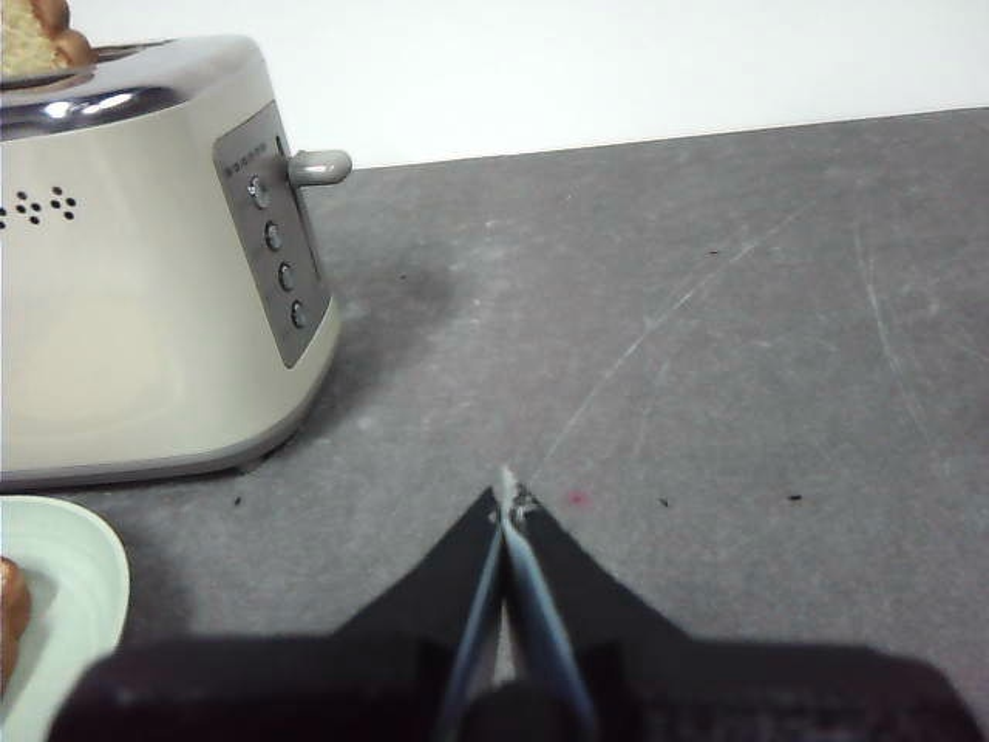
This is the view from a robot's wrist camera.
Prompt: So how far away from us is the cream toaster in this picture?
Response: 11.2 in

